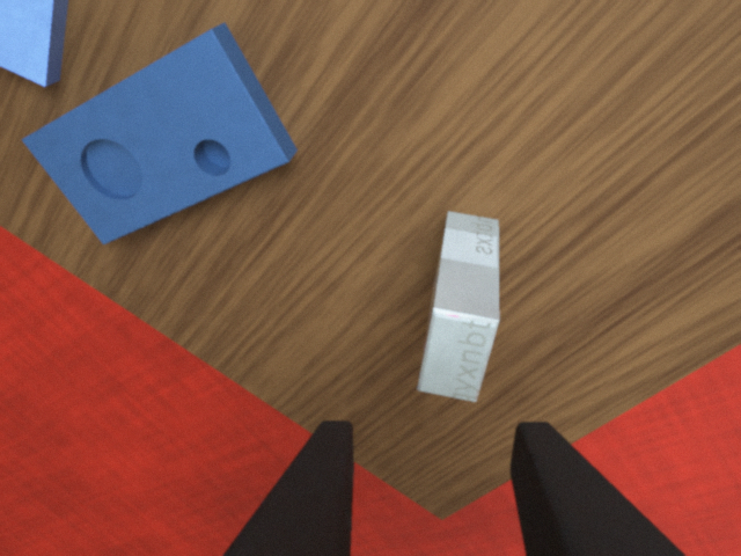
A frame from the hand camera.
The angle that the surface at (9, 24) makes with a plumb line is 90 deg.
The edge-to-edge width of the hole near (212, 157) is 0.012 m.
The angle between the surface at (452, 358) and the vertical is 90 deg.
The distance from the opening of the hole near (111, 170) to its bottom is 0.004 m.
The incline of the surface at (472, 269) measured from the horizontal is 90 deg.
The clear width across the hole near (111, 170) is 0.021 m.
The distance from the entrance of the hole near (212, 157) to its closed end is 0.008 m.
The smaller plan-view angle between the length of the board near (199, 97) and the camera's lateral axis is 27 deg.
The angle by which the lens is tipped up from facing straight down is 34 deg.
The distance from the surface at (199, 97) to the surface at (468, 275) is 0.095 m.
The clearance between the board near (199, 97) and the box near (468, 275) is 0.053 m.
